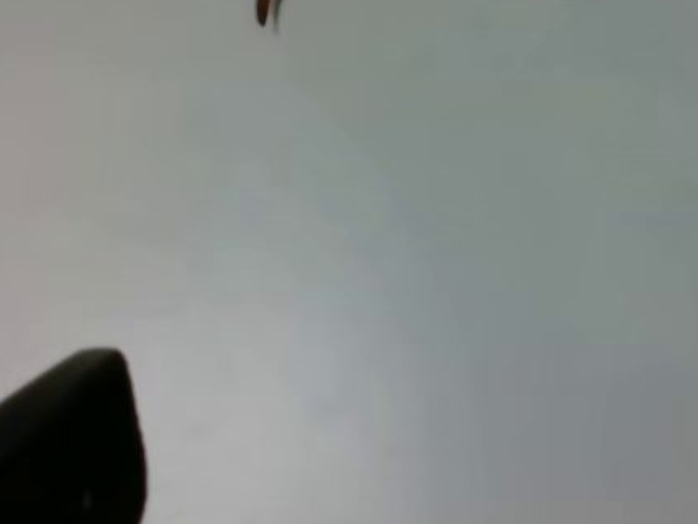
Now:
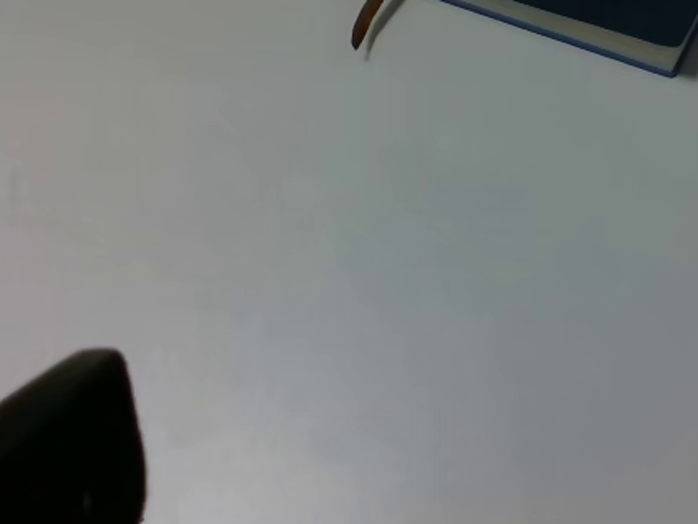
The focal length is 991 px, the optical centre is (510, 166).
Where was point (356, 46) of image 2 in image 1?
[262, 21]
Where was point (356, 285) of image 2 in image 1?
[322, 258]
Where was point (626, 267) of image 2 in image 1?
[561, 190]
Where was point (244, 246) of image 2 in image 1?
[210, 241]
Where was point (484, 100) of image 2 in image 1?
[398, 52]
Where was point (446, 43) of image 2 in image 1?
out of view
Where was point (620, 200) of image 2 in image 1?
[544, 127]
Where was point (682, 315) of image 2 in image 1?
[618, 224]
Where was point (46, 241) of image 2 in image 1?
[24, 274]
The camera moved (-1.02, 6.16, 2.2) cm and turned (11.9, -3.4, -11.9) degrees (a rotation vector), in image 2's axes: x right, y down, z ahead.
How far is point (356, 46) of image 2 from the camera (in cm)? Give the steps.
Same point in image 1: (262, 21)
Lens distortion: small
Corrected for the turn = (262, 21) rotated by (-11.9, 3.4, 11.9) degrees = (339, 186)
Shift in y = 186 - 46 = 140 px
Pixels from centre = 186 - 166 = 20 px
Depth = (focal length * move down - pixels from centre * move ahead) / shift = (991 * 6.16 - 20 * 2.2) / 140 = (6104.56 - 44) / 140 = 6060.56 / 140 = 43.3 cm
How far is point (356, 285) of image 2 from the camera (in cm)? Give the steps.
Same point in image 1: (322, 258)
Lens distortion: small
Corrected for the turn = (322, 258) rotated by (-11.9, 3.4, 11.9) degrees = (339, 433)
Shift in y = 433 - 285 = 148 px
Pixels from centre = 433 - 166 = 267 px
Depth = (focal length * move down - pixels from centre * move ahead) / shift = (991 * 6.16 - 267 * 2.2) / 148 = (6104.56 - 587.4) / 148 = 5517.16 / 148 = 37.3 cm
